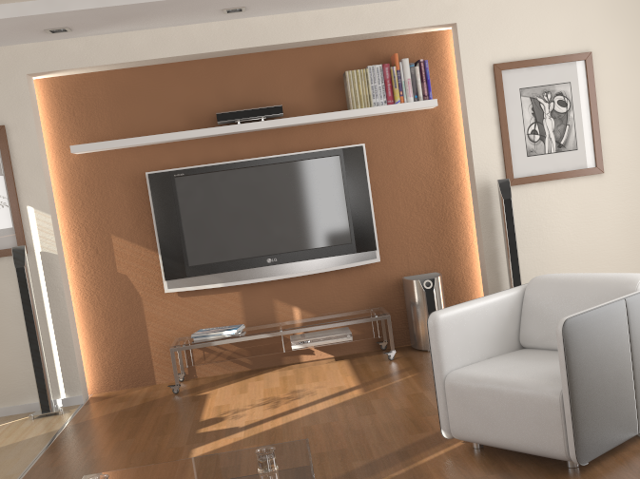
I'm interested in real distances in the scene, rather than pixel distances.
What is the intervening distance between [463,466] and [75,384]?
333 centimetres

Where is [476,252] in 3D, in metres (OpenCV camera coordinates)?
(1.20, 0.10, 6.40)

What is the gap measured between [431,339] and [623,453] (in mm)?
966

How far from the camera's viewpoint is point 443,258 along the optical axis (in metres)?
6.38

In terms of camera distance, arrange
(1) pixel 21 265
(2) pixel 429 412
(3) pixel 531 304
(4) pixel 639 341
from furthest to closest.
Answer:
1. (1) pixel 21 265
2. (2) pixel 429 412
3. (3) pixel 531 304
4. (4) pixel 639 341

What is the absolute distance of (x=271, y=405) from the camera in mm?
5207

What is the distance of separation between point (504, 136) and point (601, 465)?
3136 millimetres

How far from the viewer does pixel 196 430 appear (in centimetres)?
490

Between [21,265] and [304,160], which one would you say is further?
[304,160]

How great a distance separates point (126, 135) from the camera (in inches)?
243

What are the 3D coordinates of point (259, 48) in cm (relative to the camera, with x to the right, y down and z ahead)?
(-43, -135, 606)

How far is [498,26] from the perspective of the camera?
19.8 feet

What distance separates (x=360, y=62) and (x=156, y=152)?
64.3 inches

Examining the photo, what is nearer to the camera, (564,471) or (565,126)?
(564,471)

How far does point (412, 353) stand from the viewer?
610cm

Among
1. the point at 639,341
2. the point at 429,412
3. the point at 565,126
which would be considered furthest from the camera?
the point at 565,126

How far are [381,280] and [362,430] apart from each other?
81.8 inches

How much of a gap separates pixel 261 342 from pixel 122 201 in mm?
1450

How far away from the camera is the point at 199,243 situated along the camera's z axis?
6168 mm

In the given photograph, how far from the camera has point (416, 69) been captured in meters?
6.11

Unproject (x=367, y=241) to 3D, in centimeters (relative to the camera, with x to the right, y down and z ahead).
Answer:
(35, 2, 624)

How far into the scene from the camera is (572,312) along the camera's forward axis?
3.94 m

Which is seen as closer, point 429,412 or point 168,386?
point 429,412
